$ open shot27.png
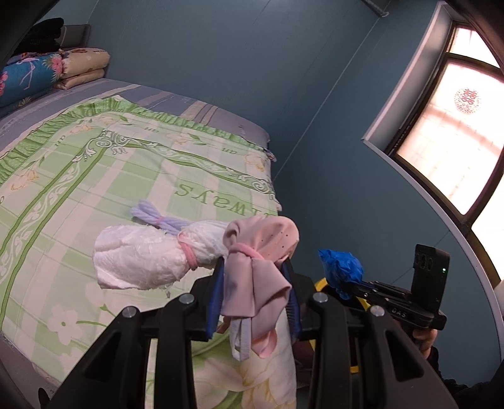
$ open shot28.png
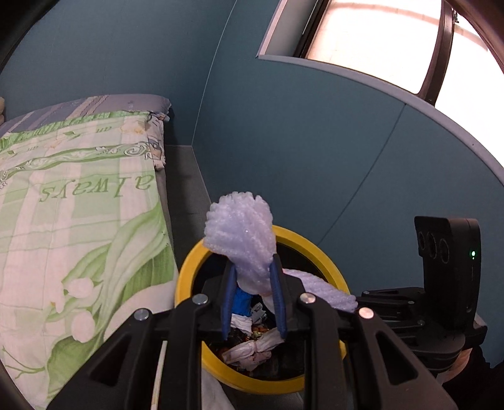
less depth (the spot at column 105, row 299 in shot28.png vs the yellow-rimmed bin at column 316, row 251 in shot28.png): The spot at column 105, row 299 in shot28.png
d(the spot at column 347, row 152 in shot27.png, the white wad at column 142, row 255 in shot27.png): 1115 millimeters
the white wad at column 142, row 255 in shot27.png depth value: 103 millimeters
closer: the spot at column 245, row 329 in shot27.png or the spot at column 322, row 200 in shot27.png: The spot at column 245, row 329 in shot27.png
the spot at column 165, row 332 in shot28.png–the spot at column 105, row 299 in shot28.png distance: 249 millimeters
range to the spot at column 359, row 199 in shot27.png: 779 millimeters
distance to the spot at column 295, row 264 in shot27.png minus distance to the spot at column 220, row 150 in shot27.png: 282 millimeters
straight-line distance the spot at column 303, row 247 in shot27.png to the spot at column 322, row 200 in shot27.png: 291 millimeters
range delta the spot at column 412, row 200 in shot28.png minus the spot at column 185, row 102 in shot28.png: -1092 millimeters
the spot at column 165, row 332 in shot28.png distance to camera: 62 millimeters
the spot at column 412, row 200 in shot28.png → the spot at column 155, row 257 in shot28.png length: 464 millimeters
